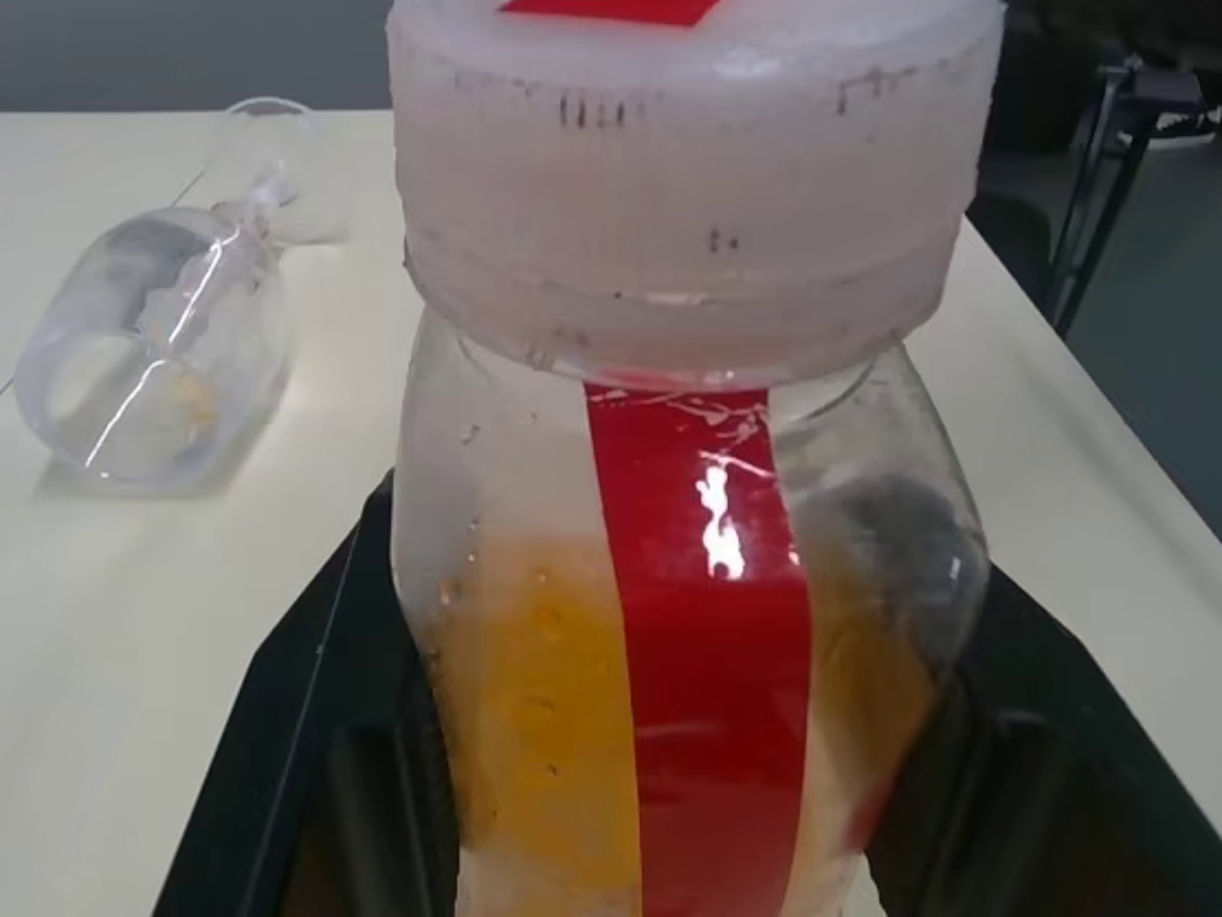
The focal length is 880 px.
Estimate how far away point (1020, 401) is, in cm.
31.1
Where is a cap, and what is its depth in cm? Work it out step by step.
Pixel: (763, 251)
Edge pixels: (396, 160), (976, 153)
Size in the image = √((976 − 396)² + (160 − 153)²) = 580 px
Real size ≈ 4.0 cm
Depth = focal length × real size ÷ size in the image = 880 × 4.0 ÷ 580 = 6.1 cm
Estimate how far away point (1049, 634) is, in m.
0.068
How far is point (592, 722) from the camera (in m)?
0.061
